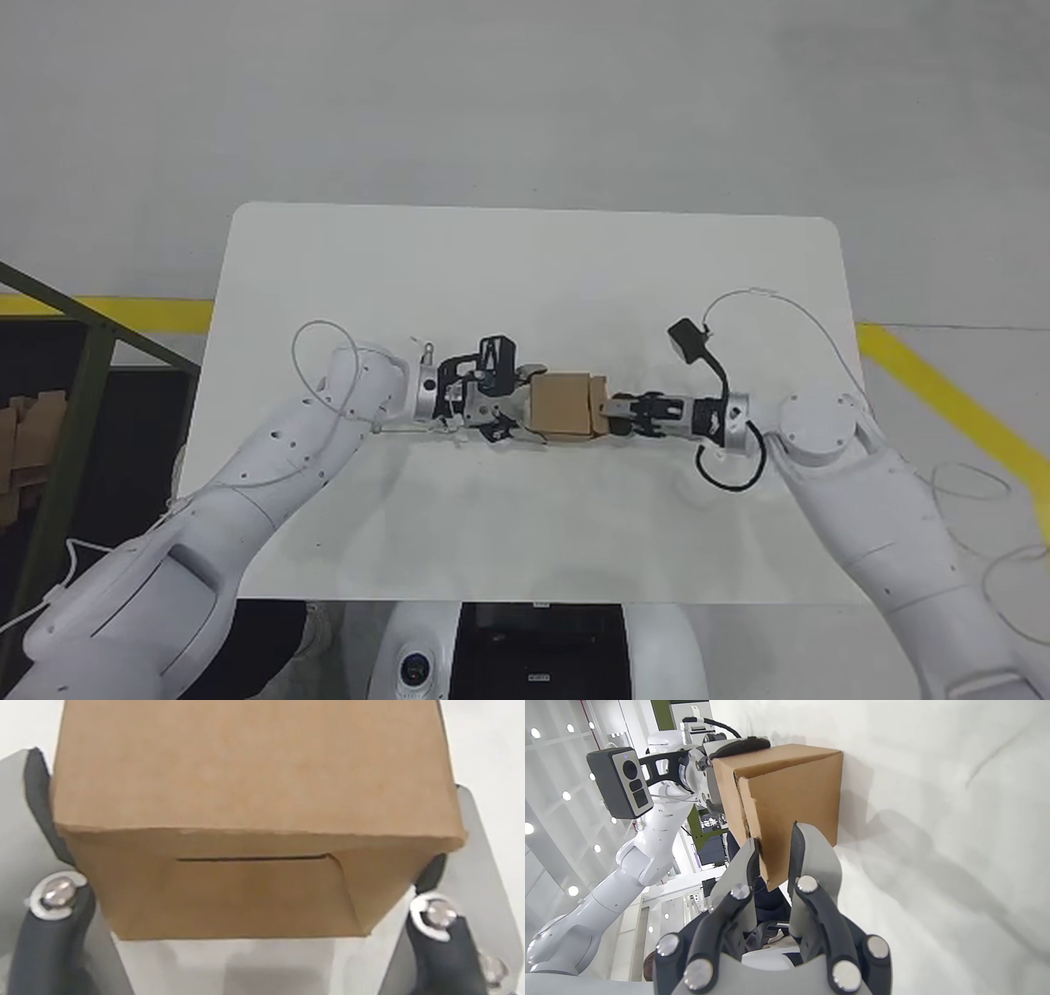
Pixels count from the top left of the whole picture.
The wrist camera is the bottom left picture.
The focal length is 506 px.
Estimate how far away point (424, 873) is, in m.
0.10
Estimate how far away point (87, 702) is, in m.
0.10
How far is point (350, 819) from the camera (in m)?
0.09
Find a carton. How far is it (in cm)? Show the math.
Position in the image: (255, 719)
Endpoints: (60, 727), (445, 723)
Span in pixels = √((445 − 60)² + (727 − 723)²) = 385 px
True span ≈ 7.8 cm
Depth = focal length × true span ÷ span in pixels = 506 × 7.8 ÷ 385 = 10.3 cm
